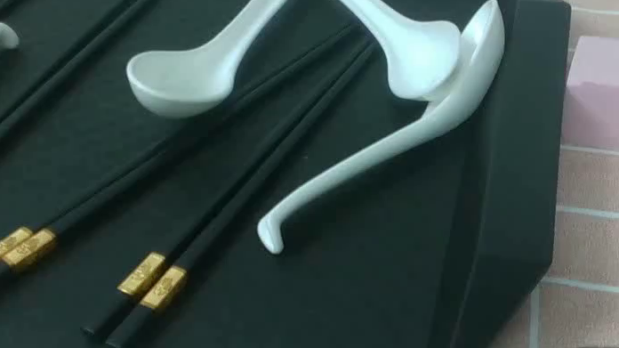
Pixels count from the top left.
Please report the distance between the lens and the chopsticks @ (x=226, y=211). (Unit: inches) 13.1 in.
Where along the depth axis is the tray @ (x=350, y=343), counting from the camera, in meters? 0.279 m.
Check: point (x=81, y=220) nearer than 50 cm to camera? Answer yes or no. Yes.
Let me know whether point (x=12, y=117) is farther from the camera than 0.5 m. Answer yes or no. No.
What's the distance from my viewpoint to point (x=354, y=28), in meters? 0.429 m.
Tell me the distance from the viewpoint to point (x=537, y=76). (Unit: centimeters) 34.2 cm.
